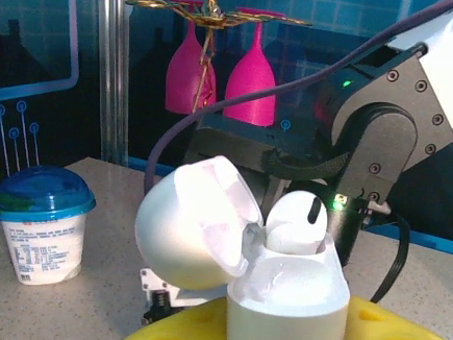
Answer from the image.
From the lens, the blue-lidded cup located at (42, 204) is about 40 cm away.
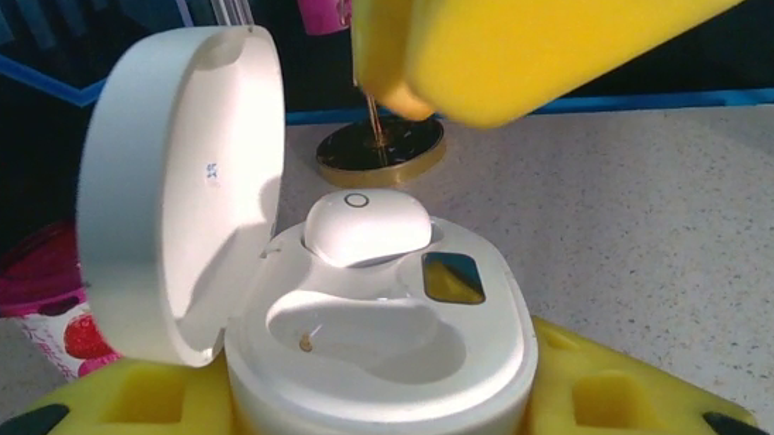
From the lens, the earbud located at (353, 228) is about 9 cm away.
